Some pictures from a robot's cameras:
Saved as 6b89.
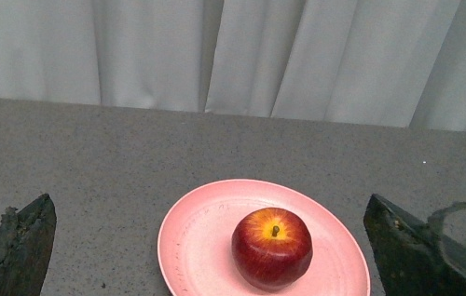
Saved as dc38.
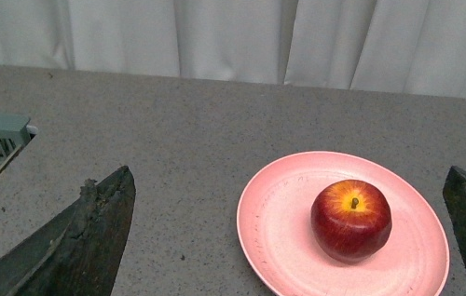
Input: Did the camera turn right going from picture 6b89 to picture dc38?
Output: No
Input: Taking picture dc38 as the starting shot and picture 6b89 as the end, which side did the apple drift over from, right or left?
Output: Right
